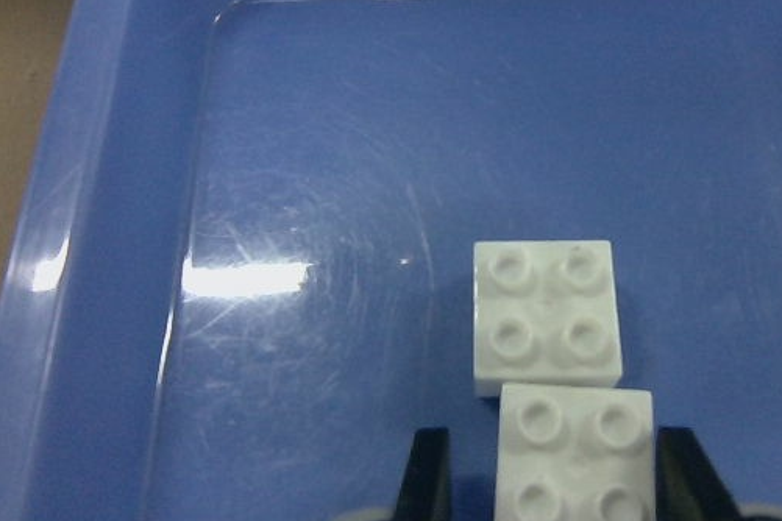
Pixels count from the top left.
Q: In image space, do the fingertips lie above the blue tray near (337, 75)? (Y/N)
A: N
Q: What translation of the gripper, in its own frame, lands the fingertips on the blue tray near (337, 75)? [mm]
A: left 59 mm, up 90 mm, forward 62 mm
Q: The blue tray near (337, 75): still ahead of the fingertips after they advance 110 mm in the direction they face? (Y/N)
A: N
